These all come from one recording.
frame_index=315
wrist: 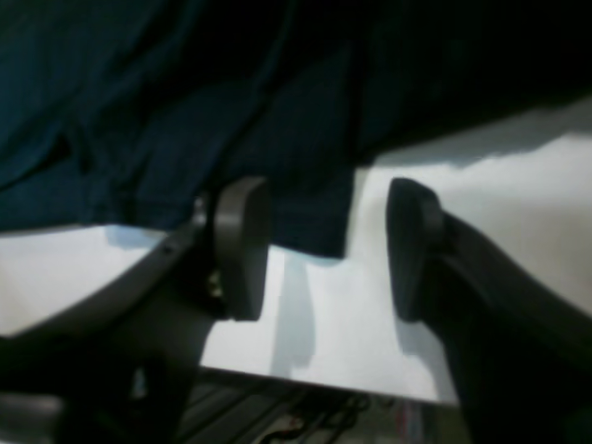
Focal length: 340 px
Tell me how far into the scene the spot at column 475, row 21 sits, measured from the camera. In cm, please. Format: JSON {"result_cm": 11.1}
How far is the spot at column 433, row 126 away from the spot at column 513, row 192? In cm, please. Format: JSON {"result_cm": 3.6}
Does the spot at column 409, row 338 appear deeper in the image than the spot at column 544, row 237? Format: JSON {"result": true}
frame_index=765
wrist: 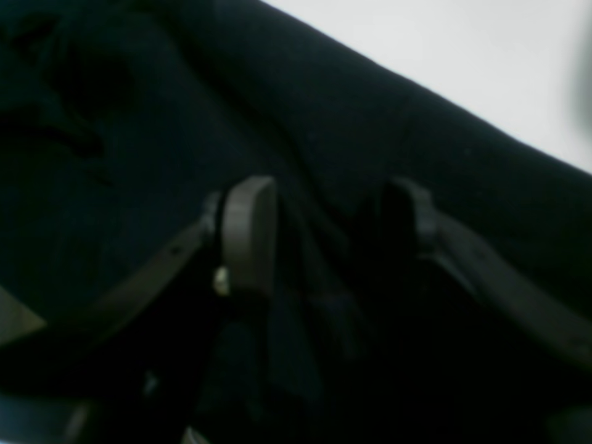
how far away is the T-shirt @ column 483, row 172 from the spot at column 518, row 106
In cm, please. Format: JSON {"result_cm": 3.4}
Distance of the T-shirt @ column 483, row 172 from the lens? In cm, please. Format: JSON {"result_cm": 11.5}
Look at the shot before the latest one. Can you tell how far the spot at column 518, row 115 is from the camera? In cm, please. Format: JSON {"result_cm": 10.6}
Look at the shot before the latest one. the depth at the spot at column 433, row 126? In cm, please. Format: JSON {"result_cm": 12.0}
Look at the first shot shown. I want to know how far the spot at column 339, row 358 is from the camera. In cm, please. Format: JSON {"result_cm": 14.2}
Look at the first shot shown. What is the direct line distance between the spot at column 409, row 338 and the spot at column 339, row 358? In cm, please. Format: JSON {"result_cm": 3.2}
